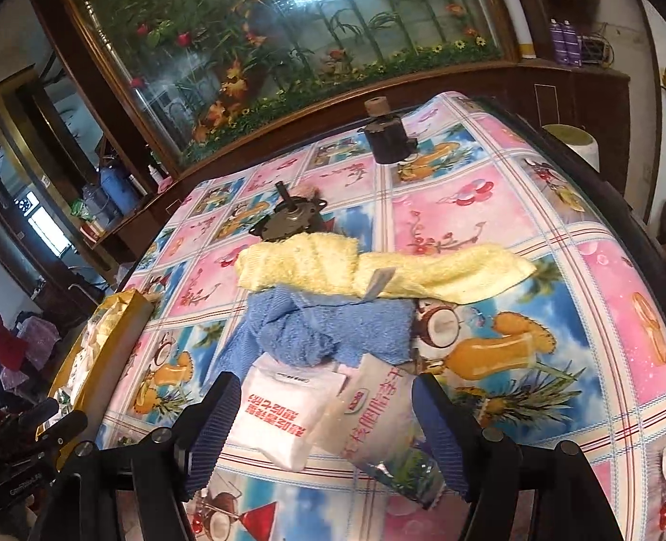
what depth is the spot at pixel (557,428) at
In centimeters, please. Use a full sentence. The estimated depth of the spot at pixel (557,428) from the camera is 10.5 centimeters.
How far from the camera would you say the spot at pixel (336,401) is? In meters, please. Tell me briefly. The depth of the spot at pixel (336,401) is 0.173 meters.
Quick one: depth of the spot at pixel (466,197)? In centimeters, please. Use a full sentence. The camera is separated from the spot at pixel (466,197) by 27.2 centimeters.
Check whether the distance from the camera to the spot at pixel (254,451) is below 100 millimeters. no
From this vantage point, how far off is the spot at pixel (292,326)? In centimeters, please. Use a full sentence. From where the picture was taken, the spot at pixel (292,326) is about 19.0 centimeters away.
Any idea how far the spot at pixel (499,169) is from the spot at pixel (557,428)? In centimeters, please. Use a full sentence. A straight line from the spot at pixel (499,169) to the spot at pixel (557,428) would be 25.5 centimeters long.
